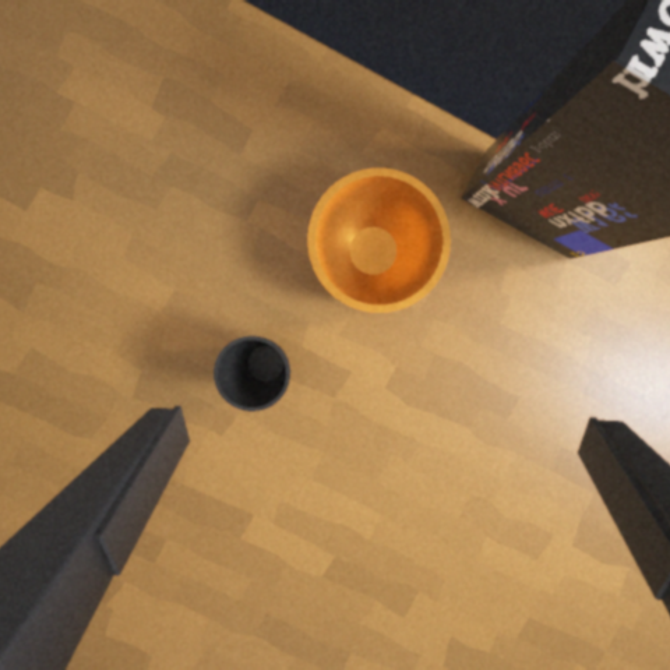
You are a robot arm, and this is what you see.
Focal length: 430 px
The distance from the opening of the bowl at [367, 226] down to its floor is 4 centimetres.
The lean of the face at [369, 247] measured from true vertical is 90°.
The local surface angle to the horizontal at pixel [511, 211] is 90°.
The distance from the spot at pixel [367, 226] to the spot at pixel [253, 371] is 14 centimetres.
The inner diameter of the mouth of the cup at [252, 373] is 4 centimetres.
